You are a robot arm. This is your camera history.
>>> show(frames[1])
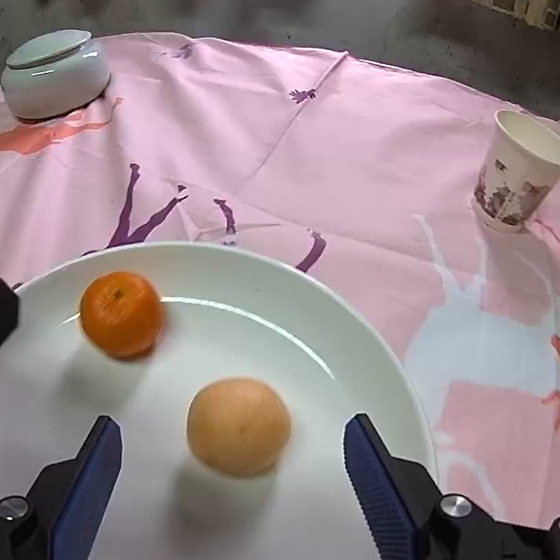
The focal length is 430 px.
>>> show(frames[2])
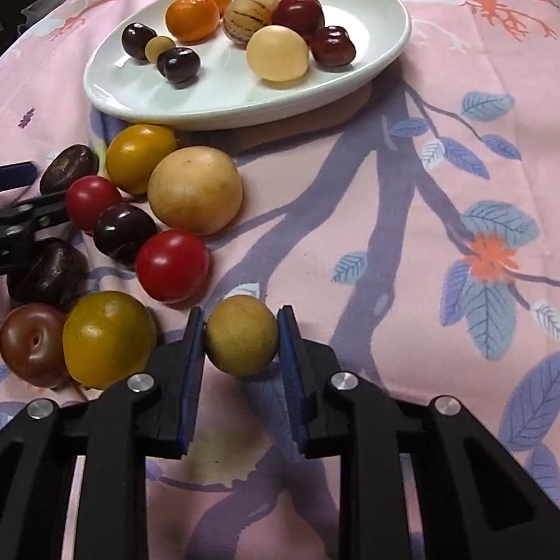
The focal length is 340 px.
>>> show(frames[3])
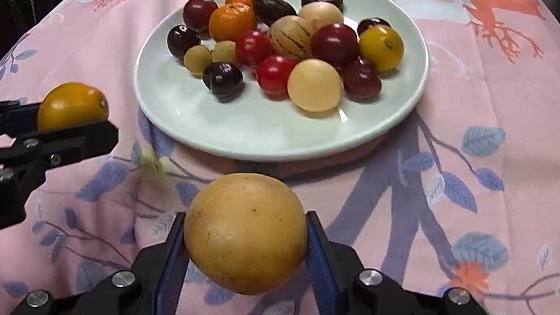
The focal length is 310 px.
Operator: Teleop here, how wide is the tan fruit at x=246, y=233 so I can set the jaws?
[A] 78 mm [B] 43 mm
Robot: B
